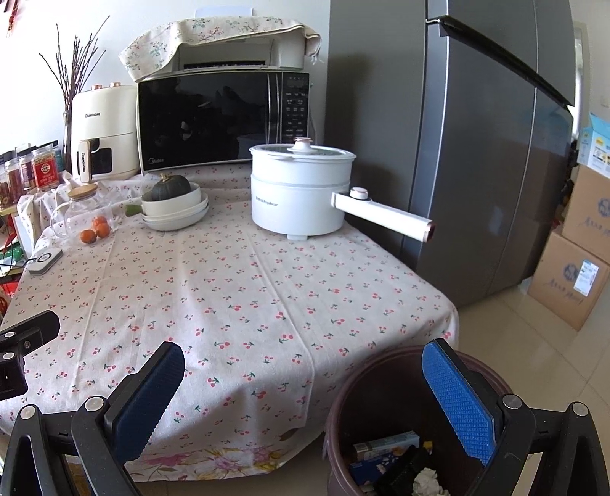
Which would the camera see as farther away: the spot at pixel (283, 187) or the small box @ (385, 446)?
the spot at pixel (283, 187)

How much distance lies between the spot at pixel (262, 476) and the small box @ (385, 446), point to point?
approximately 0.239 meters

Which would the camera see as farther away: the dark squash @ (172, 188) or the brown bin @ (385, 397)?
the dark squash

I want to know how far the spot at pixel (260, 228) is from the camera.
approximately 0.626 meters

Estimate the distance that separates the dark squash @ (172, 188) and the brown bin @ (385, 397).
approximately 0.621 meters

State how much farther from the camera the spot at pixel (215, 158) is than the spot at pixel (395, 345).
approximately 0.322 meters

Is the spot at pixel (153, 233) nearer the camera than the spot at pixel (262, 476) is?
no

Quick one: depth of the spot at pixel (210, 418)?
approximately 0.249 meters

